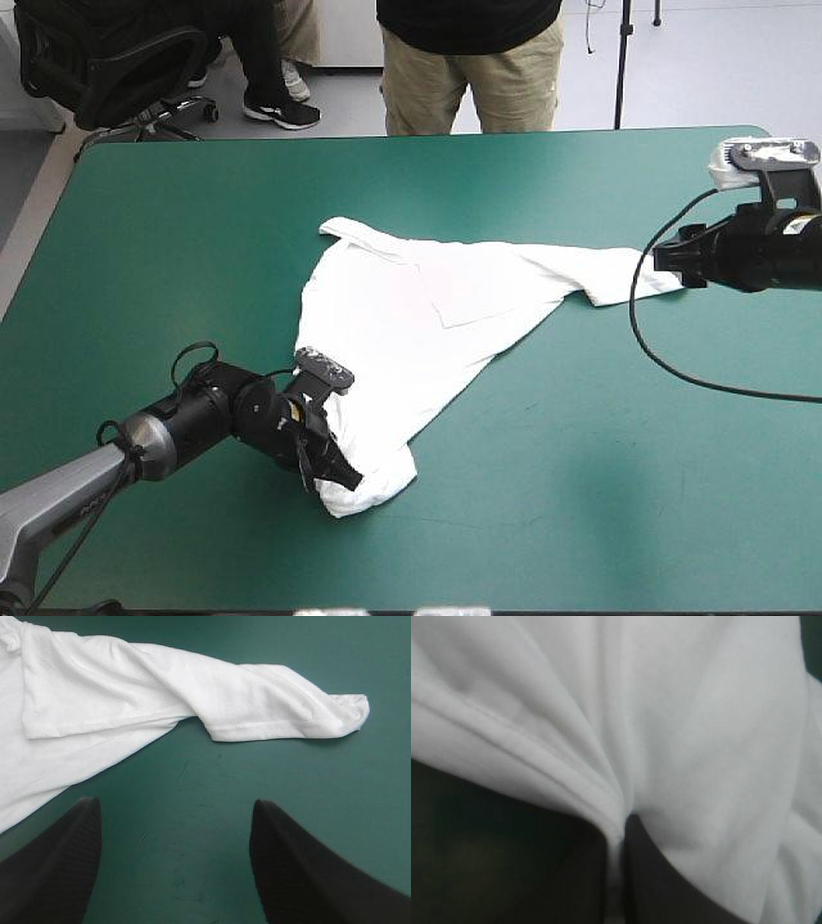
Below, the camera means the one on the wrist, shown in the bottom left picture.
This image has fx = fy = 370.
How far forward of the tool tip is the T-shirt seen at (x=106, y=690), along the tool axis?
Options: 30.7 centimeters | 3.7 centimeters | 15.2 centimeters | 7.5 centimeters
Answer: 30.7 centimeters
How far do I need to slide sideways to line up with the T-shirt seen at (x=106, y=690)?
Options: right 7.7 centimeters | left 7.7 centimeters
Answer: left 7.7 centimeters
